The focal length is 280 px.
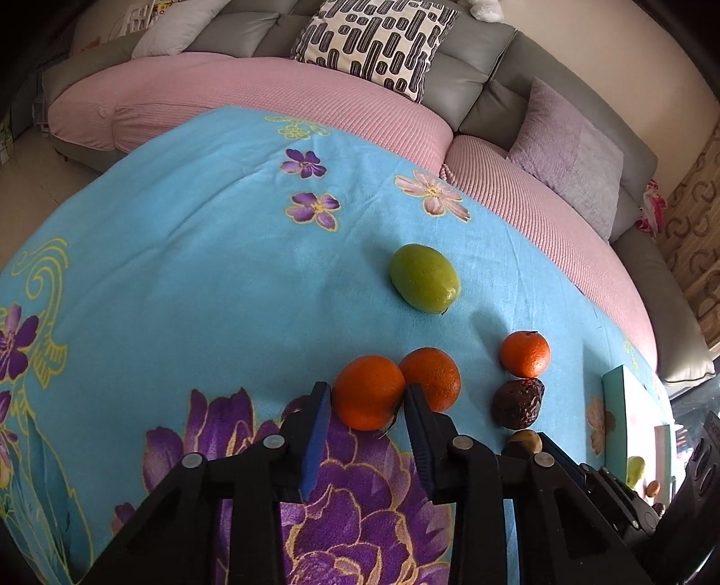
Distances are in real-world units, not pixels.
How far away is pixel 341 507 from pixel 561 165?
2.603 ft

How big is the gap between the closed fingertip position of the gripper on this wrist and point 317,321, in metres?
0.043

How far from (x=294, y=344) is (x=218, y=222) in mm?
95

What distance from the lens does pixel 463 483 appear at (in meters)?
0.063

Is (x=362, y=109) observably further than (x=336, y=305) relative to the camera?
Yes

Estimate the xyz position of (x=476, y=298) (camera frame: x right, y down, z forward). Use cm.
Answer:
(8.8, -1.5, 20.5)

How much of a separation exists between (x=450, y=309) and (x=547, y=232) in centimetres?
32.3

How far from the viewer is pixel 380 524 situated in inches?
4.02

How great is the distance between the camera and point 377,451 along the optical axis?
12.2 centimetres

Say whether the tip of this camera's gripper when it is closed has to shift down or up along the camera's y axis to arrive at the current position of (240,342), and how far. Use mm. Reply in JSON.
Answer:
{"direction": "up", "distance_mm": 23}

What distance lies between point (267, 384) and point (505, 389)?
13.7 centimetres

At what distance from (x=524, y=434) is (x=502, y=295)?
4.85 inches

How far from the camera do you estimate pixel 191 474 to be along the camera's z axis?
58 millimetres

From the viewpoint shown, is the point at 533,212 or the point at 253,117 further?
the point at 533,212

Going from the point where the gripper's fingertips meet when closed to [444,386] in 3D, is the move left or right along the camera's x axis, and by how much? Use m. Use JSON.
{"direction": "right", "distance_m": 0.038}

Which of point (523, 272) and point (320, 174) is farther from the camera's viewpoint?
point (523, 272)

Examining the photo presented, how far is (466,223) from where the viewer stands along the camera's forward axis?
0.254 m

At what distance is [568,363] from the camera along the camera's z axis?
8.42 inches

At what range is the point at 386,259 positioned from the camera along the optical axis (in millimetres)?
189

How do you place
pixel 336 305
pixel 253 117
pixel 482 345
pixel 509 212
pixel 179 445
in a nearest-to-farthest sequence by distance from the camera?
pixel 179 445, pixel 336 305, pixel 482 345, pixel 253 117, pixel 509 212

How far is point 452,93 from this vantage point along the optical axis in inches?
23.15

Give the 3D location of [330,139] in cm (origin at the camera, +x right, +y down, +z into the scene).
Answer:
(-3.6, -18.7, 24.6)

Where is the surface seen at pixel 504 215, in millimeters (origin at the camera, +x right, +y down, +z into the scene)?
(207, -150, 353)

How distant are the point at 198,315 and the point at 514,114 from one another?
92.4 centimetres

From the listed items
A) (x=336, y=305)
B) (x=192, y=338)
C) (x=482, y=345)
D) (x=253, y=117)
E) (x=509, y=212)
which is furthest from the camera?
(x=509, y=212)

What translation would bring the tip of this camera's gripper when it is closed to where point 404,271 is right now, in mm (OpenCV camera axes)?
(25, -63, 36)

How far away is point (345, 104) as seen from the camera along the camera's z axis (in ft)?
1.155
